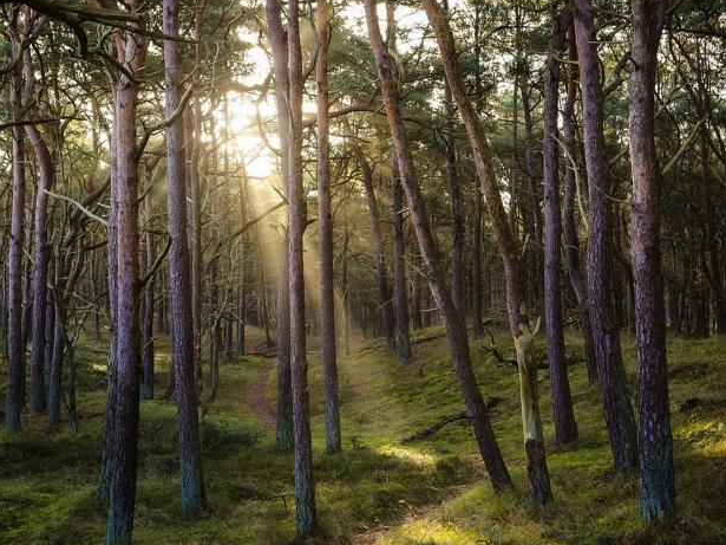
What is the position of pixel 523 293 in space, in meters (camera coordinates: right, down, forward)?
(2.20, 0.30, 8.78)

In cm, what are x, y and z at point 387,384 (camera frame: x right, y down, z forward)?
(91, 422, 2324)

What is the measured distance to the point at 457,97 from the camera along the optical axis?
8.49 m

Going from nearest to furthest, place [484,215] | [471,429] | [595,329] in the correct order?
[595,329] → [471,429] → [484,215]

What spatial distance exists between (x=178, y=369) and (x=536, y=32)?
12.4 m

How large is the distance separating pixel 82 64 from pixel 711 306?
35619 mm

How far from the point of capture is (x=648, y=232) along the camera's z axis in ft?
23.8

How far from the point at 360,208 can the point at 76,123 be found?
20.8 metres

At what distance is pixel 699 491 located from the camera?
8063 mm

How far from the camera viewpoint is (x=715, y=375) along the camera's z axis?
1405cm

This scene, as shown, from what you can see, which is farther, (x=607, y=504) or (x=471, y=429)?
(x=471, y=429)

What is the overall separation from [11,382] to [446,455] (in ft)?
38.8

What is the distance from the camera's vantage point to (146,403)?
1938cm

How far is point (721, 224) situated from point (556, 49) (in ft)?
37.0

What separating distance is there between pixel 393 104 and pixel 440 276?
2.76 meters

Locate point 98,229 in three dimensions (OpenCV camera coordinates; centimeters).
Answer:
(-974, -157, 2223)

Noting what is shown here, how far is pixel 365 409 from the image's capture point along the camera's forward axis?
20705 millimetres

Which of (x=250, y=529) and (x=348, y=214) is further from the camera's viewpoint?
(x=348, y=214)

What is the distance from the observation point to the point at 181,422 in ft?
31.8

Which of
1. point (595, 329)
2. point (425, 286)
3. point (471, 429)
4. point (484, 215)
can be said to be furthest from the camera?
point (425, 286)

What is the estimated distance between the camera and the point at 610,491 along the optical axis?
8775mm

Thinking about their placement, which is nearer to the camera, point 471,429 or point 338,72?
point 471,429

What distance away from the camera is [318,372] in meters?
28.2
